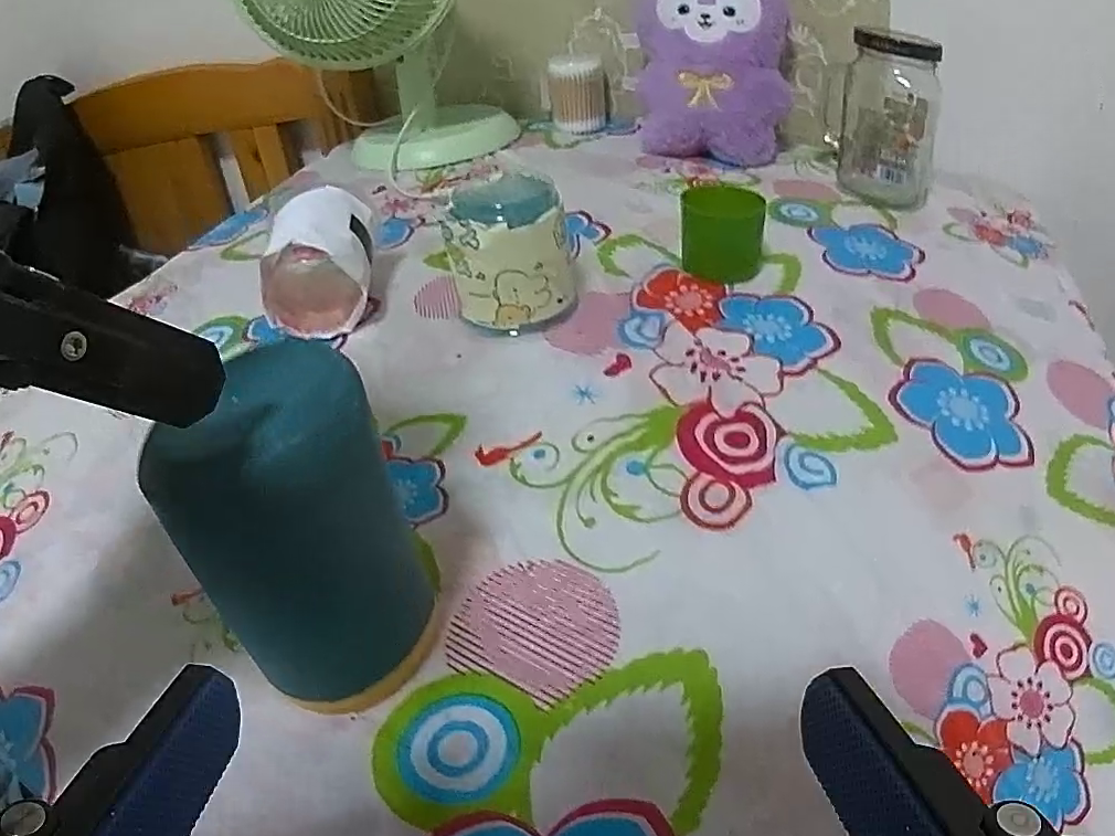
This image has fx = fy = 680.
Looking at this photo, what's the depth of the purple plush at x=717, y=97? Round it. approximately 19 inches
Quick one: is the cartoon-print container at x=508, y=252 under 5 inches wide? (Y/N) Y
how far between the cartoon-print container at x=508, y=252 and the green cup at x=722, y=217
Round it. approximately 5 inches
